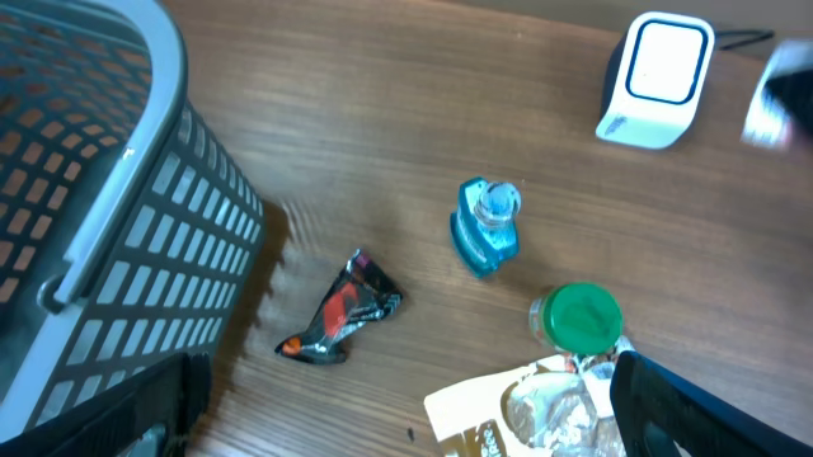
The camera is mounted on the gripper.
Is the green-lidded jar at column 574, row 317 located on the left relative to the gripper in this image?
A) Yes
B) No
B) No
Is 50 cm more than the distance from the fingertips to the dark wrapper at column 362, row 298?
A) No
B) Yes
B) Yes
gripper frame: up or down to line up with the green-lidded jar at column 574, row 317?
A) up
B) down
B) down
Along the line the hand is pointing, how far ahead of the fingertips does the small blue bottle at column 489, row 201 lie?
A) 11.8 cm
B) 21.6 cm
B) 21.6 cm
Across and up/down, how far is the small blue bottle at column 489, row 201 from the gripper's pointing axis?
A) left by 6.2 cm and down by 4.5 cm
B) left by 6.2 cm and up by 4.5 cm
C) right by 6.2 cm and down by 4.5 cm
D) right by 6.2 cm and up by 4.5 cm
C) right by 6.2 cm and down by 4.5 cm
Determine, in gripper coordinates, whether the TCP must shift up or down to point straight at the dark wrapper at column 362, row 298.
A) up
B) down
B) down
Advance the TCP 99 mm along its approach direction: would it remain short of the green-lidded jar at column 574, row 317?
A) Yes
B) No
A) Yes
